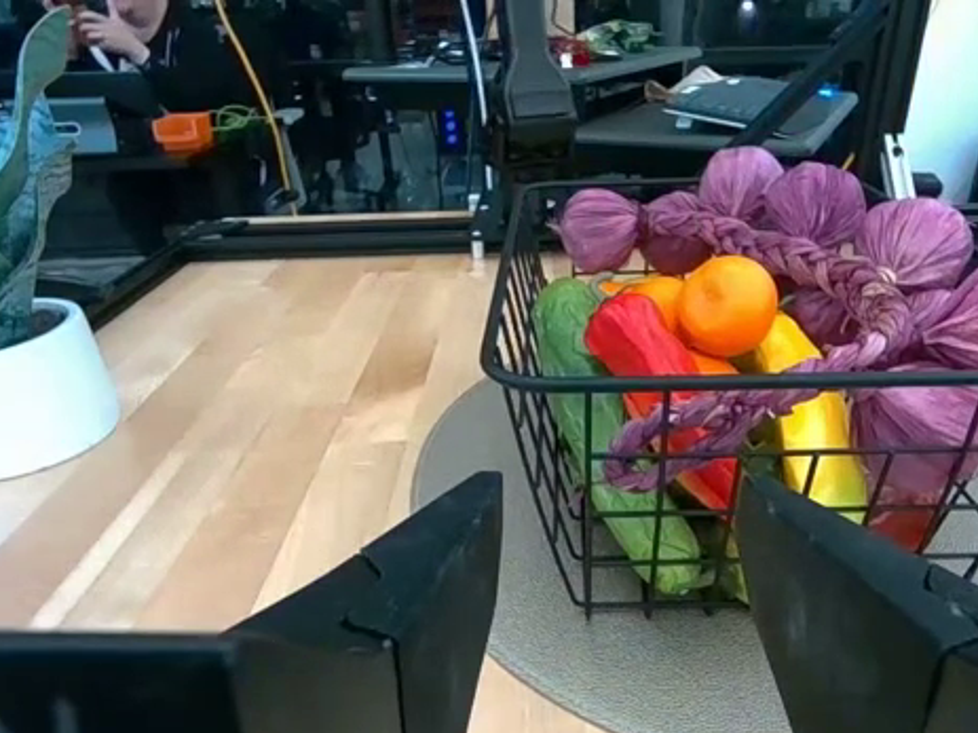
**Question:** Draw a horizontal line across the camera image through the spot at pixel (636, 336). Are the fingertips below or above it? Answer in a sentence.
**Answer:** The fingertips appear below the spot at pixel (636, 336) in the camera image.

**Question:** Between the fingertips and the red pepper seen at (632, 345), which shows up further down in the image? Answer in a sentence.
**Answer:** The fingertips are further down in the image.

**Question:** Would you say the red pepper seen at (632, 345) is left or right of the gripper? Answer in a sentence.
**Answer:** To bring the tool in line with the red pepper seen at (632, 345), nudge it right.

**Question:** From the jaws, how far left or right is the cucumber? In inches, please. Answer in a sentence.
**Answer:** The lateral shift required before the jaws line up with the cucumber is 0.3 inches to the left.

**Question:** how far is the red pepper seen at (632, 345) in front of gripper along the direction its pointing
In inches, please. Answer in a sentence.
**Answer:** For the fingertips to be even with the red pepper seen at (632, 345), the arm must advance 6.7 inches.

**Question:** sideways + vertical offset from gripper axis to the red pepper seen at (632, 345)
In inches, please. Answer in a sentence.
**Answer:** The in-plane displacement from the gripper axis to the red pepper seen at (632, 345) amounts to 0.7 inches to the right and 0.9 inches down.

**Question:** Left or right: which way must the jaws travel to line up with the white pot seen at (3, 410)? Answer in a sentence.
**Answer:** In the photo, the white pot seen at (3, 410) is found to the left of the gripper.

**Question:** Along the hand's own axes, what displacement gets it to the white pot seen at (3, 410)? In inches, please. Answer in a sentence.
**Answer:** Measured from the fingertips in the gripper frame, the white pot seen at (3, 410) lies 12.4 inches to the left, 3.2 inches down and 9.6 inches forward.

